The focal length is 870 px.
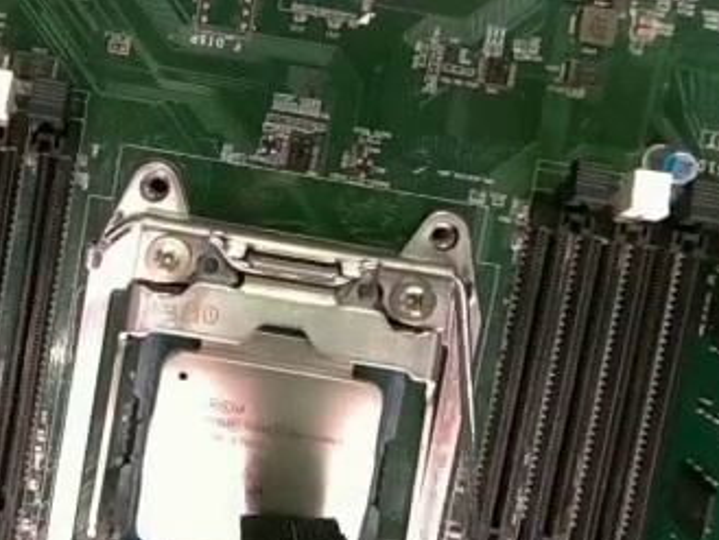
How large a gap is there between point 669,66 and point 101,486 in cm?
13.5

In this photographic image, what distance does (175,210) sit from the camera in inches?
6.33

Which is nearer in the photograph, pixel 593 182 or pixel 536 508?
pixel 593 182

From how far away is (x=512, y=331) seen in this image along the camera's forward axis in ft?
0.569

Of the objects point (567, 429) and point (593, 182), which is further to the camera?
point (567, 429)

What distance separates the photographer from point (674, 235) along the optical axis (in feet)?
0.535

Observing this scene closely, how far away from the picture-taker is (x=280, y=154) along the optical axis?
16.3 centimetres

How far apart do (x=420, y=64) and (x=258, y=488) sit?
0.085 meters

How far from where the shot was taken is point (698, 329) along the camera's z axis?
0.172 m

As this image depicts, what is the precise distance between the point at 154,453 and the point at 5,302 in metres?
0.040

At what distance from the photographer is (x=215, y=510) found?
164mm

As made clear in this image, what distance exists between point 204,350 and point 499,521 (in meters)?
0.067

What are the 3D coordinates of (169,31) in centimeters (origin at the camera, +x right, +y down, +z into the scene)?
(-3.5, -4.5, 15.6)

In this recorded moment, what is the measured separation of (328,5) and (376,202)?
0.038 m

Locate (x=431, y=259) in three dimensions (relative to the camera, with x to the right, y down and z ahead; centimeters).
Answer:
(1.3, -0.2, 16.9)

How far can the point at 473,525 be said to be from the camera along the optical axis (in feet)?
0.585

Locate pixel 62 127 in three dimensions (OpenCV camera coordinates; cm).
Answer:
(-5.1, -2.4, 14.4)

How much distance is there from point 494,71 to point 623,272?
4.4 cm

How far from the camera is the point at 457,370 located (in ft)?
0.566

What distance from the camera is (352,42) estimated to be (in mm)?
162
